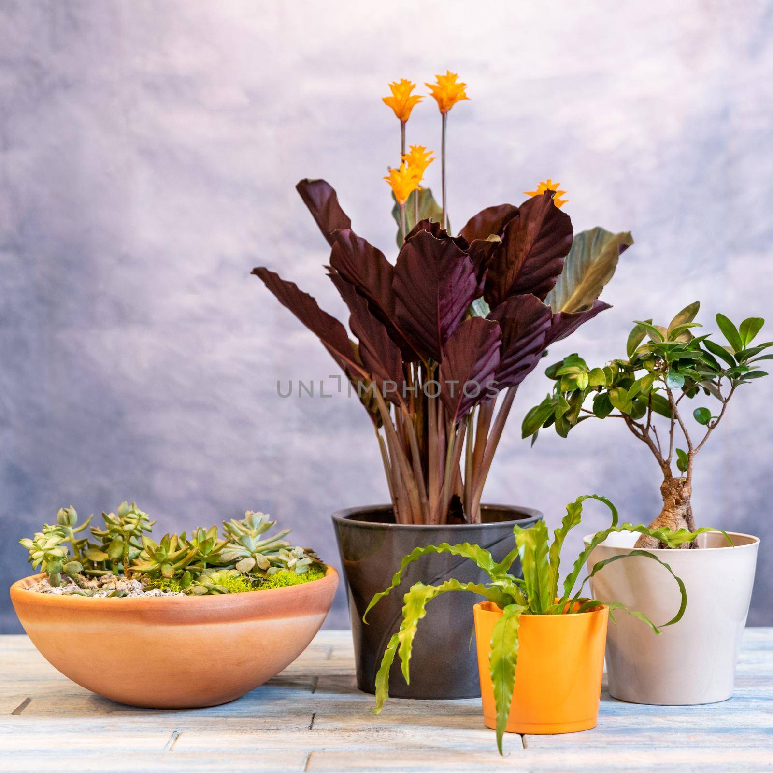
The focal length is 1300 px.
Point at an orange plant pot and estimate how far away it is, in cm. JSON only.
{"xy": [547, 669], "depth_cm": 106.1}
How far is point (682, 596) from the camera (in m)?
1.105
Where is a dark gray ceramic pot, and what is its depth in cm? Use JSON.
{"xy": [444, 611], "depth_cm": 116.4}
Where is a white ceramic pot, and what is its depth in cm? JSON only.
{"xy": [688, 640], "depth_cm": 113.6}
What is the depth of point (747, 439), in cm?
154.9
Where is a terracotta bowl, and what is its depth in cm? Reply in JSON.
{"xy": [176, 641], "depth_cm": 108.3}
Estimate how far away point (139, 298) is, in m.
1.539
